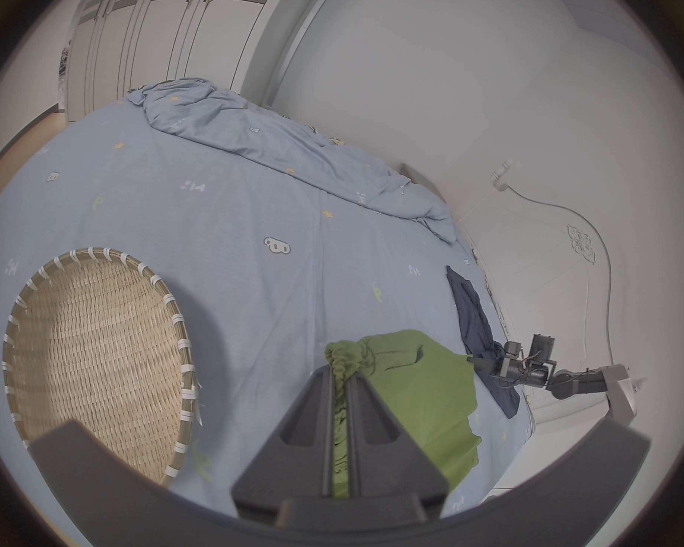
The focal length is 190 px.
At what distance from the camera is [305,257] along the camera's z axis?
0.374m

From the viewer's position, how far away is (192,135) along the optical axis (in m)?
0.366

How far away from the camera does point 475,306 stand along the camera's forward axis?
0.665 metres

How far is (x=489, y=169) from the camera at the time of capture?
1.081 meters

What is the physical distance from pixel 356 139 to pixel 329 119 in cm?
26.0

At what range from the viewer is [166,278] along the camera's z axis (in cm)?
21.5

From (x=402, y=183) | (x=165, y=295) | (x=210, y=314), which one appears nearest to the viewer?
(x=165, y=295)

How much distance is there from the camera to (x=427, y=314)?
1.586ft

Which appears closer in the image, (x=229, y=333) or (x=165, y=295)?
(x=165, y=295)

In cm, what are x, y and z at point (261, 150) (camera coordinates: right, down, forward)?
(-22.7, -34.6, 45.8)

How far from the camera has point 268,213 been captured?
383mm

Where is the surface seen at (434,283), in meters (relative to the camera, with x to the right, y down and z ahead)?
(0.302, 0.032, 0.593)

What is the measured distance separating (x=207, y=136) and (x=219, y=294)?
0.471 m

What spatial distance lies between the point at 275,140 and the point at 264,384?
622 mm

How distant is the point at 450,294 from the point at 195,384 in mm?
704

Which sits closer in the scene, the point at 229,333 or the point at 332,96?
the point at 229,333

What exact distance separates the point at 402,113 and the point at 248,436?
1773 mm

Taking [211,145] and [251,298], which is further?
[211,145]

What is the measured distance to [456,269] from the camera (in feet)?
2.531

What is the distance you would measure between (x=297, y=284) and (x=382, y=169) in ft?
2.290

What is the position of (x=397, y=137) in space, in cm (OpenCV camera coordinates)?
(44.0, -106.4, 128.2)

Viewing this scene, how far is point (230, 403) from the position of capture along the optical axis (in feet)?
0.612

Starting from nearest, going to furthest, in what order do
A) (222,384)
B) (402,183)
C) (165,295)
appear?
(165,295), (222,384), (402,183)
